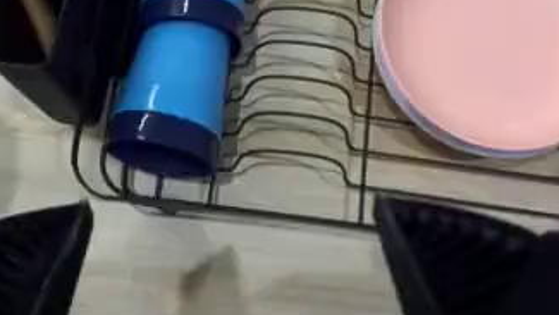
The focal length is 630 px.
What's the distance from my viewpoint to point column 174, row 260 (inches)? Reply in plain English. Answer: The estimated depth of point column 174, row 260 from the camera is 18.1 inches.
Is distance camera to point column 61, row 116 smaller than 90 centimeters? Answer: yep
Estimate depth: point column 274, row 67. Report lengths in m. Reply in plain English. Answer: Looking through the camera, point column 274, row 67 is about 0.502 meters away.
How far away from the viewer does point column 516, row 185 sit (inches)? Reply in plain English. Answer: The camera is separated from point column 516, row 185 by 19.5 inches.
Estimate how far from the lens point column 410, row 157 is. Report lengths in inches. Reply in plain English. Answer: Point column 410, row 157 lies at roughly 19.4 inches from the camera.
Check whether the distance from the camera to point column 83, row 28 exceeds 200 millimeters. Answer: yep
